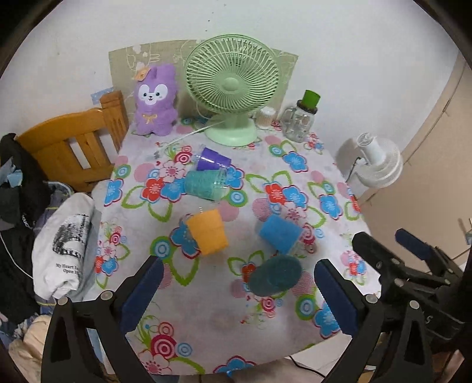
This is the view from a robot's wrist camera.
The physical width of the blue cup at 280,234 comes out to 7.2 cm.
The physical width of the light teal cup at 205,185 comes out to 6.0 cm.
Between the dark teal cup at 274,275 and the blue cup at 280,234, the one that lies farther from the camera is the blue cup.
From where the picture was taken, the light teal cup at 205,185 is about 35.6 cm away.
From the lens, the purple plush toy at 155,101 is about 40.6 cm away.
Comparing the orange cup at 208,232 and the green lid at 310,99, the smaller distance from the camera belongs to the orange cup.
